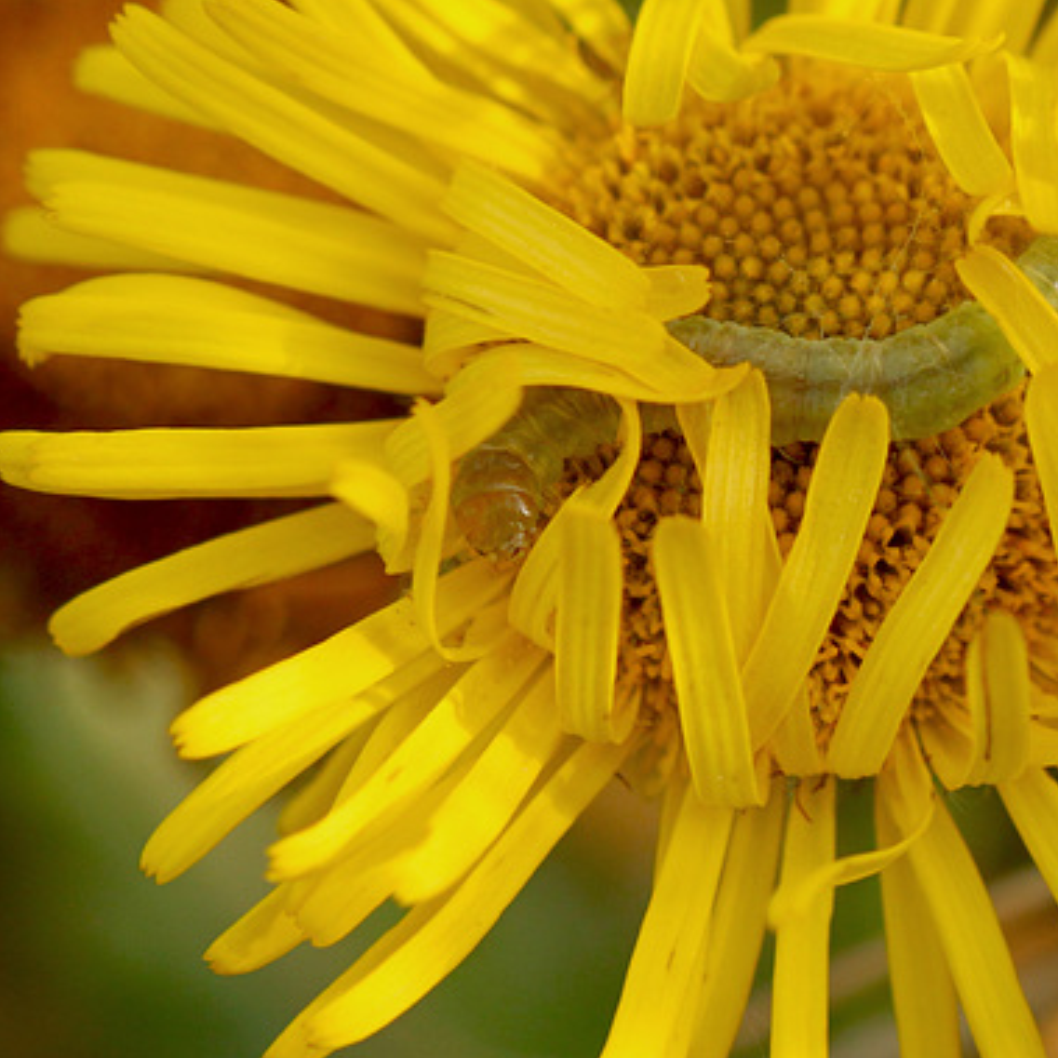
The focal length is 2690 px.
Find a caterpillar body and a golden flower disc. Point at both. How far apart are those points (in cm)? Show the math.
Caterpillar body: at (794, 381), depth ≈ 4.3 cm
Golden flower disc: at (816, 272), depth ≈ 4.5 cm
Offset across the image ≈ 0.2 cm
Depth offset = 4.5 - 4.3 = 0.2 cm
Distance = √(offset across the image² + depth offset²) = √(0.2² + 0.2²) = 0.3 cm
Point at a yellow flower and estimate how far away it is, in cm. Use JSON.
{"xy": [810, 397], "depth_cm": 4.3}
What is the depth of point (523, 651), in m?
0.045
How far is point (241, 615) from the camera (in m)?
0.050
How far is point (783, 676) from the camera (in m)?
0.042
